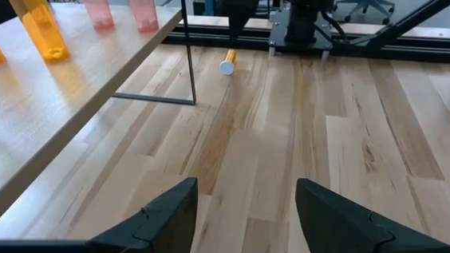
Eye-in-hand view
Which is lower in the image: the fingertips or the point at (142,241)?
the point at (142,241)
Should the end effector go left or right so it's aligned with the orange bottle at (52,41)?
left
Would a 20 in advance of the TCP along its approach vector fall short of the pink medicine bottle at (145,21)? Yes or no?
no
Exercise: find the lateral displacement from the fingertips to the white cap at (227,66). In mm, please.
13 mm to the left
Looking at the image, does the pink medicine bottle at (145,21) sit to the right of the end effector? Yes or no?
no
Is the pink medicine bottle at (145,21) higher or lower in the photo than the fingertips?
higher
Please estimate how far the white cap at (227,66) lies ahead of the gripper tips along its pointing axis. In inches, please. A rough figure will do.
approx. 16 in
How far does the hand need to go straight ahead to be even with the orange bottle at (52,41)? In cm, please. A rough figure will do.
approx. 14 cm
